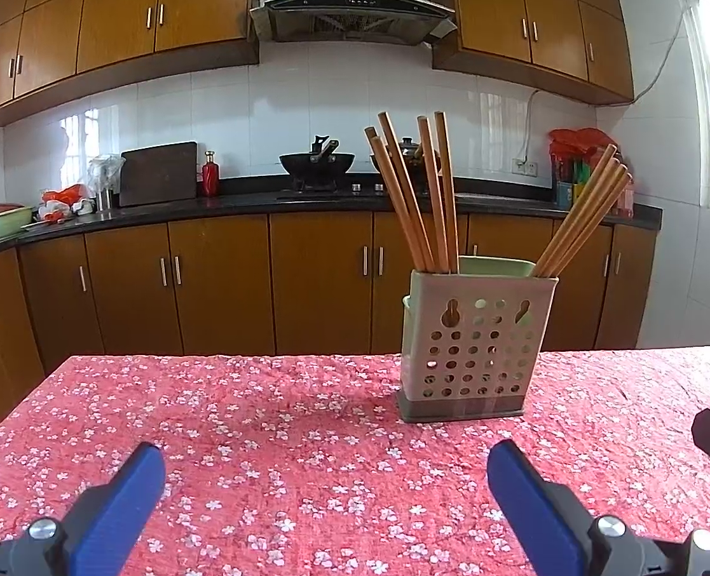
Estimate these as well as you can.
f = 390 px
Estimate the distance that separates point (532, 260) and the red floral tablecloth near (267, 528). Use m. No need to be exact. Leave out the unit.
1.6

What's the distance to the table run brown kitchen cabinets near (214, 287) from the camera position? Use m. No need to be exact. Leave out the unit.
1.4

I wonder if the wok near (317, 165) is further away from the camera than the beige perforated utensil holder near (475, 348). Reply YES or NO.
YES

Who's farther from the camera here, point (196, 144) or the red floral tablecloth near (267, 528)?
point (196, 144)

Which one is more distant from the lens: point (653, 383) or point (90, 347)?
point (90, 347)

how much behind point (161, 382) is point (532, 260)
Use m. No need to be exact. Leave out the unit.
1.2

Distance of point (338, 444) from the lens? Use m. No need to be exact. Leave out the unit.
0.3

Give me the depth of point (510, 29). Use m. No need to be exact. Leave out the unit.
1.4

